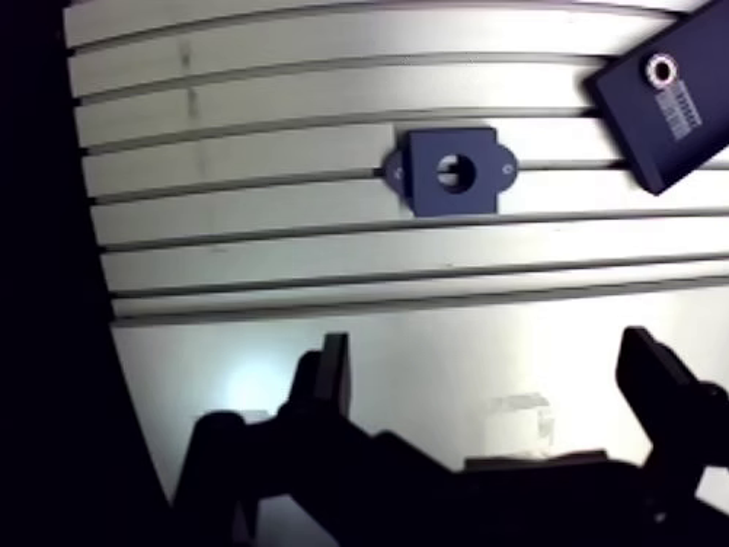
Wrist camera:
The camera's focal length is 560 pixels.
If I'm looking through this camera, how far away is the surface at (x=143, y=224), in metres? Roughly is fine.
0.51 metres or so.

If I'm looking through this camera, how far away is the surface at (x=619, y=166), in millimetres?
493 millimetres.

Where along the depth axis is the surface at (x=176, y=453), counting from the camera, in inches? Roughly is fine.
The camera is 23 inches from the surface at (x=176, y=453).

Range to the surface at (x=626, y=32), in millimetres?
Around 442 millimetres.

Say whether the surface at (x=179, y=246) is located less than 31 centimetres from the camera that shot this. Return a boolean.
False

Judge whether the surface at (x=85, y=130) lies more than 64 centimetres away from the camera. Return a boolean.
False

